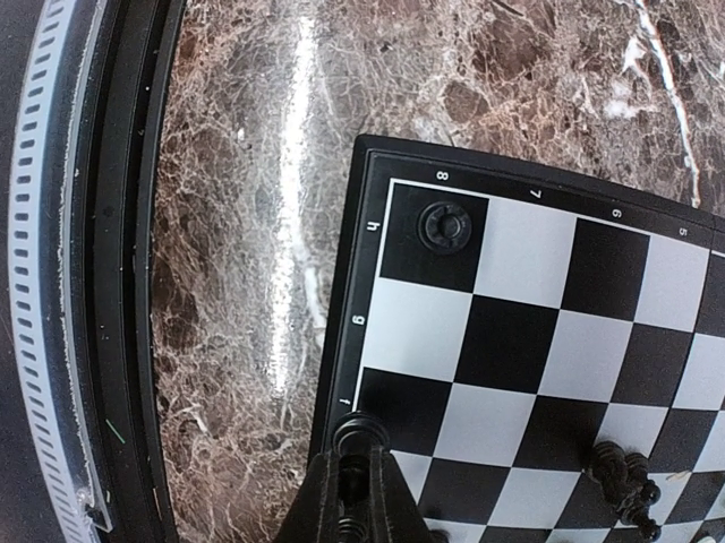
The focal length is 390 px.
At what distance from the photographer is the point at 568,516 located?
125mm

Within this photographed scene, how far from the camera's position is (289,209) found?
14.7 centimetres

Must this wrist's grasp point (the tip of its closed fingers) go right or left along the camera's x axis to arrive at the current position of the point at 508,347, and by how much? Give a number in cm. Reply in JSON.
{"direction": "right", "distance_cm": 5.2}

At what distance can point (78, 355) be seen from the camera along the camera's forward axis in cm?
17.3

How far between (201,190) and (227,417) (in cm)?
10.2

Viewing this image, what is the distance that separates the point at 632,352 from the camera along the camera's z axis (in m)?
0.11

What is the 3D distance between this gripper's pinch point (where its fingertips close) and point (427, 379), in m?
0.05

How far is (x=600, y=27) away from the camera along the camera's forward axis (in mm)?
116

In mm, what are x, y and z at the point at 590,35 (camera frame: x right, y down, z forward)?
(97, -97, 117)

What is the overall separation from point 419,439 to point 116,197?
170 millimetres

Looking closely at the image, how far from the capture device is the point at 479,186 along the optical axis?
0.12 meters

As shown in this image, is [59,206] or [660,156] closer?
[660,156]

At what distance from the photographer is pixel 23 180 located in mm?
169

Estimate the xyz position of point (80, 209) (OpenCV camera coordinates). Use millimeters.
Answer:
(-138, -32, 164)

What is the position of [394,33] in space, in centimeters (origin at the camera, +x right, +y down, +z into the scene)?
(1.7, -9.3, 13.2)

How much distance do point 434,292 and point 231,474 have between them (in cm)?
13.4

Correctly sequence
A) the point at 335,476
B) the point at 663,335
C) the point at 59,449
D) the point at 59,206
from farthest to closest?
the point at 59,449, the point at 59,206, the point at 663,335, the point at 335,476

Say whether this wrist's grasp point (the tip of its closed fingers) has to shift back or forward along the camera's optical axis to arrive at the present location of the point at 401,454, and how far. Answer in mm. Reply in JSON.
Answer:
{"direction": "forward", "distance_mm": 40}

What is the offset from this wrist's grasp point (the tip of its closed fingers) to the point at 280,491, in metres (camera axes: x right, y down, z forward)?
(-0.035, 0.053, 0.070)

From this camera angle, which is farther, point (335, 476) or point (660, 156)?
point (660, 156)

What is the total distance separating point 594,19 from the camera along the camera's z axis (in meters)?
0.12

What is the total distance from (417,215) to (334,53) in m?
0.07

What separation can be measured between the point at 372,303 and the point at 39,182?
197mm

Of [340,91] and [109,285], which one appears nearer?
[340,91]

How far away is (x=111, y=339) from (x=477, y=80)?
0.20 meters

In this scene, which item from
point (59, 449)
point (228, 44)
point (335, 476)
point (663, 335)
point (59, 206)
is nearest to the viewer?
point (335, 476)

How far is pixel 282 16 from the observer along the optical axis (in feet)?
0.45
